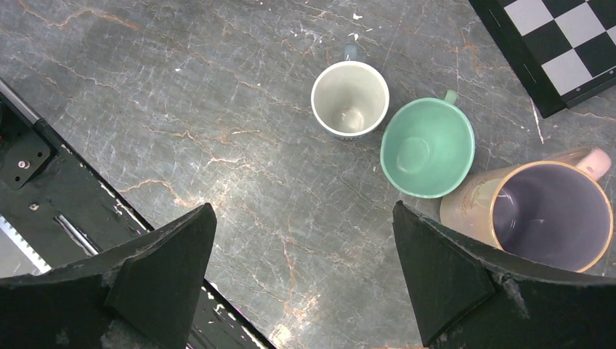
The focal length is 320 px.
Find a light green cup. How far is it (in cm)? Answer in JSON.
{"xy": [428, 137], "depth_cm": 34.1}
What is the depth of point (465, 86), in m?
0.356
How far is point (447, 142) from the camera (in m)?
0.323
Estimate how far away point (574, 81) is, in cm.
31.1
